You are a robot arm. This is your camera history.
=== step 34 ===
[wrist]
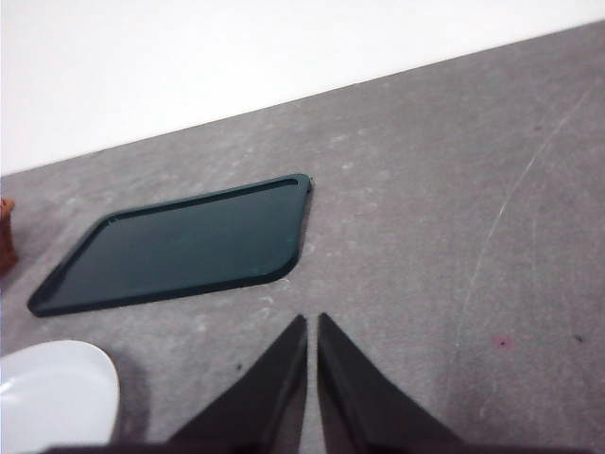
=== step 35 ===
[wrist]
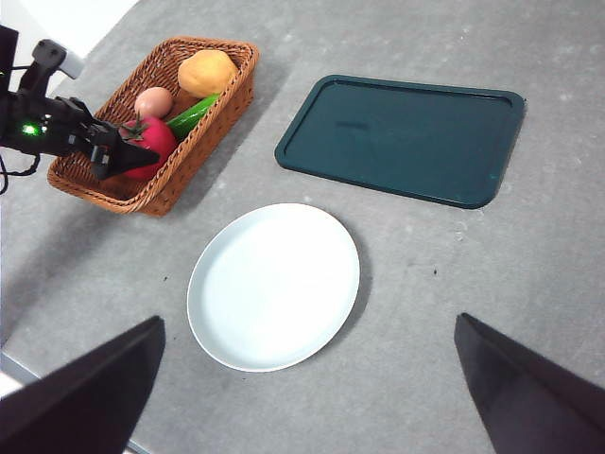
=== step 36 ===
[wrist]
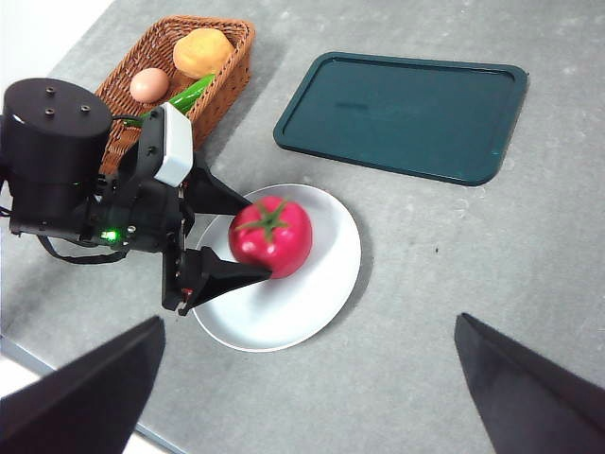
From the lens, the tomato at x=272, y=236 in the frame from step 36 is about 39.0 cm away.
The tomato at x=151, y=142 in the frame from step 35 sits 53.1 cm from the camera.
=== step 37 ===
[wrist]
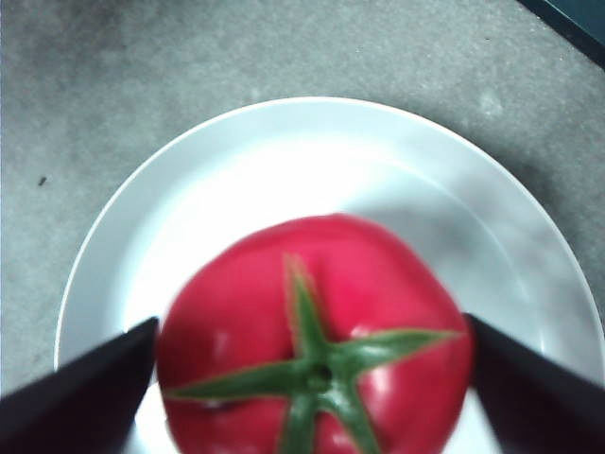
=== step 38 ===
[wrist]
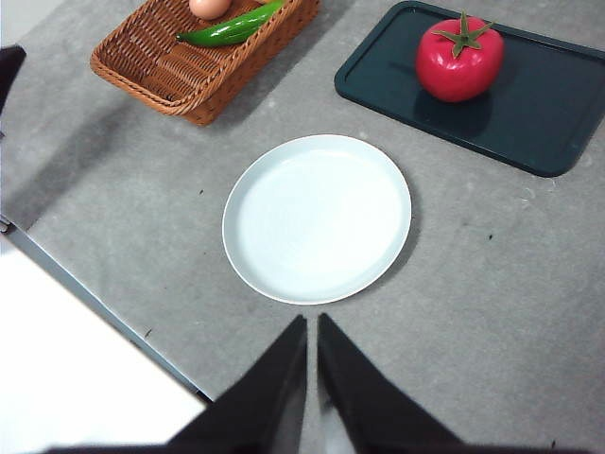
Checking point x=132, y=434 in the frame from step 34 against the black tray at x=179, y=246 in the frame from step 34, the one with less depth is point x=132, y=434 in the frame from step 34.
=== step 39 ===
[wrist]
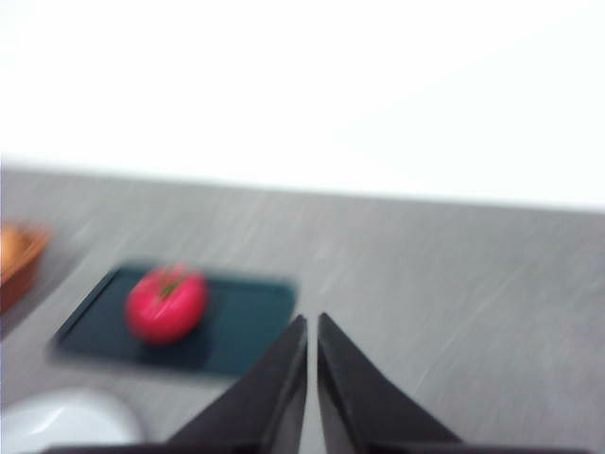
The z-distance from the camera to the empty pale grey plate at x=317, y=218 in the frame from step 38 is 42.2 cm.
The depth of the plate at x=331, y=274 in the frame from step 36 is 41.9 cm.
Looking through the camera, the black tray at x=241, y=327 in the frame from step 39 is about 52.3 cm away.
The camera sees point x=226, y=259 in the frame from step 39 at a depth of 64.1 cm.
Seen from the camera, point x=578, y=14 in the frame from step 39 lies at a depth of 60.0 cm.
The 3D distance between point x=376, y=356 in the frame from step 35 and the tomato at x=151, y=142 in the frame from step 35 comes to 36.8 cm.
